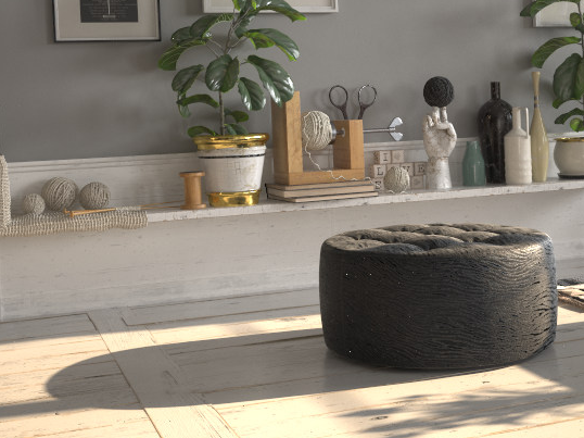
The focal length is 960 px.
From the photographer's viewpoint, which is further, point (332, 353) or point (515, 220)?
point (515, 220)

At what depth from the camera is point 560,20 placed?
4.39 m

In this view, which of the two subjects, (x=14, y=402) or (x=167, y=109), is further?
(x=167, y=109)

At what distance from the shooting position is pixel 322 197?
12.4 ft

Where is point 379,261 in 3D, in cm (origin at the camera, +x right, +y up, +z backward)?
(25, -12, -271)

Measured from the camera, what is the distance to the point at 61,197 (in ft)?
12.0

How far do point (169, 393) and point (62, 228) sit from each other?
108 centimetres

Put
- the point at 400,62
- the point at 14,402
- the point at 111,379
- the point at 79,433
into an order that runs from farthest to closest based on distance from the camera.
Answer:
the point at 400,62 > the point at 111,379 > the point at 14,402 > the point at 79,433

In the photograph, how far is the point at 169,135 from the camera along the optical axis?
3.90 m

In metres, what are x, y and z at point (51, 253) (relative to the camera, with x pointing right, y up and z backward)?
(-0.93, -0.13, -3.80)

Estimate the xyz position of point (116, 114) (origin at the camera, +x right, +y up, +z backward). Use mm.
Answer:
(-697, 416, -3827)

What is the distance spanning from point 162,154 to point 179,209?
290mm

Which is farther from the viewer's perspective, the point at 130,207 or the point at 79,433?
the point at 130,207

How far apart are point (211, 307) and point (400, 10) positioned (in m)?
1.53

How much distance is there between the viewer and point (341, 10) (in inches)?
161

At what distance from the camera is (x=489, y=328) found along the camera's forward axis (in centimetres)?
267

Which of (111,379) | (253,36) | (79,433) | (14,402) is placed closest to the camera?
(79,433)

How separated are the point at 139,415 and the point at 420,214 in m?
2.10

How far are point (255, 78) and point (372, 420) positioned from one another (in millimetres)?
1991

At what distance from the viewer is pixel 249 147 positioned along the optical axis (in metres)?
3.67

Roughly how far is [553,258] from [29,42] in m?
2.13

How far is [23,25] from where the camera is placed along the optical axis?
3.68m

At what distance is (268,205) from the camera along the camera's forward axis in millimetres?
3739
